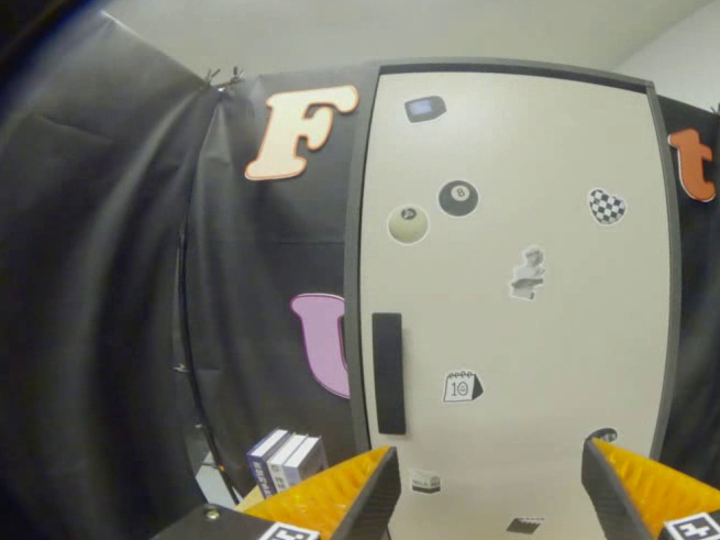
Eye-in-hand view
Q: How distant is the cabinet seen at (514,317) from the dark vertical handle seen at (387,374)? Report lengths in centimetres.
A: 16.1
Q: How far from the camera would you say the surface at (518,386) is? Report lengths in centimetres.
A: 35.6
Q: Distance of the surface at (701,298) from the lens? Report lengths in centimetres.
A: 73.3
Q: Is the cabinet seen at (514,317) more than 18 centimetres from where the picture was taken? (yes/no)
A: yes
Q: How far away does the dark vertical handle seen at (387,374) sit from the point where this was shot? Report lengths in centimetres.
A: 38.7
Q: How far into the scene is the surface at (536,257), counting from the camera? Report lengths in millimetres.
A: 359
